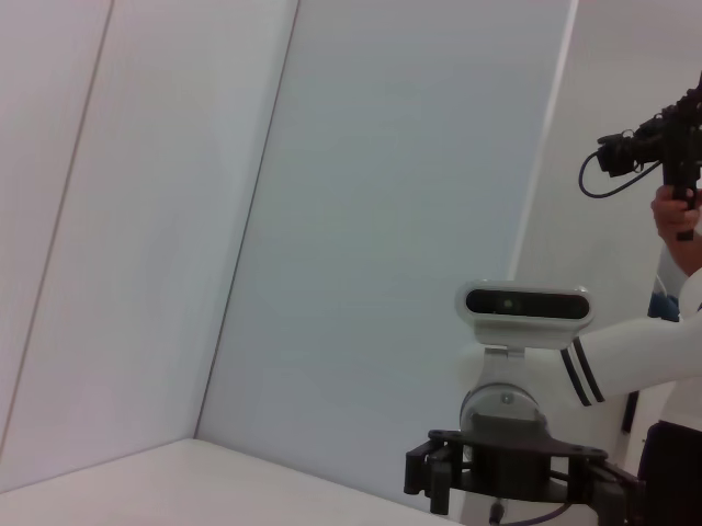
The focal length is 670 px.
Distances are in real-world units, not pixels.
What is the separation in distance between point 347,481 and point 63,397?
0.420 metres

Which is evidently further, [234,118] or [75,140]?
[234,118]

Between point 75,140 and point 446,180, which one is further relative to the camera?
point 446,180

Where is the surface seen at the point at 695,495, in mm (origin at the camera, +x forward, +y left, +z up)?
(1112, -581, -381)

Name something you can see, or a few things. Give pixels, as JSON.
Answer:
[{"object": "person", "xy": [679, 219]}]

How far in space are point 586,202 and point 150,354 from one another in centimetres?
147.7

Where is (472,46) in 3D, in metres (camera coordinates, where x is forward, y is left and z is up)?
(0.930, -0.177, 0.304)

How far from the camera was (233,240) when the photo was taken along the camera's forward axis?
3.175ft

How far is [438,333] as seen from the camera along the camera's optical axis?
0.920 meters

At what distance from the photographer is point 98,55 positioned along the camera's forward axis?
61.6cm

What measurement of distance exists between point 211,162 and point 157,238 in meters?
0.135

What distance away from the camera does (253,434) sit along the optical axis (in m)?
0.976

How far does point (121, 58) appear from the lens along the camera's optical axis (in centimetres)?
64.7

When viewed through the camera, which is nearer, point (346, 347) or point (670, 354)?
point (670, 354)

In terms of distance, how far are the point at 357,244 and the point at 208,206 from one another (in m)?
0.215

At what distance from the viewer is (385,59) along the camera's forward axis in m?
0.954

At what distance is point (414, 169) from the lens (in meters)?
0.938

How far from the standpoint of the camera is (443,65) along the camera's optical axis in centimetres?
93.6
